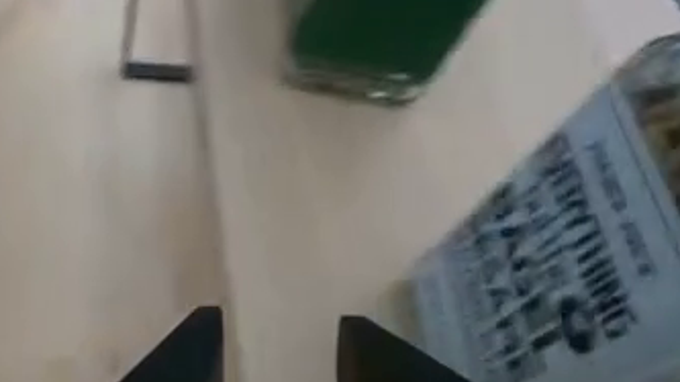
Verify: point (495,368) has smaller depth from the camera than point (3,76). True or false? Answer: true
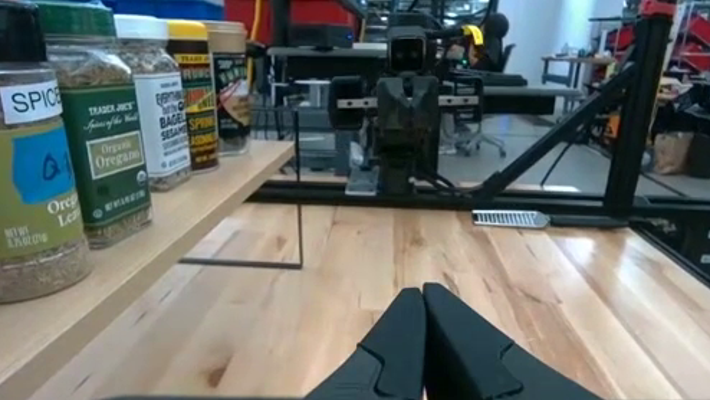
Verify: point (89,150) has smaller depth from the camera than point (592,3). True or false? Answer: true
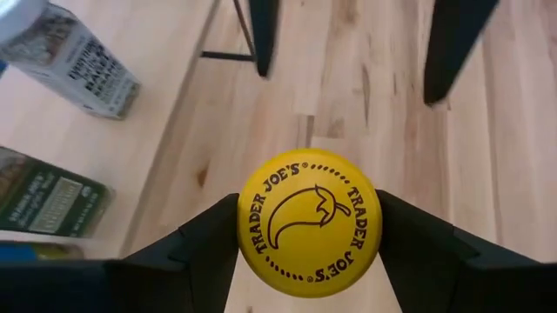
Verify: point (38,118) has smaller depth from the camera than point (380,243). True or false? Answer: false
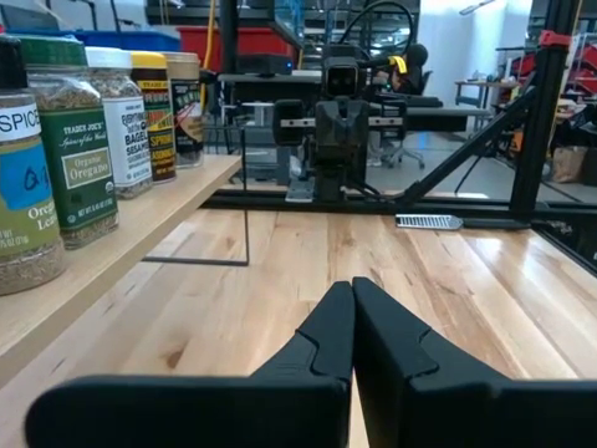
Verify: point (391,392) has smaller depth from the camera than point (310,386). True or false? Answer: false
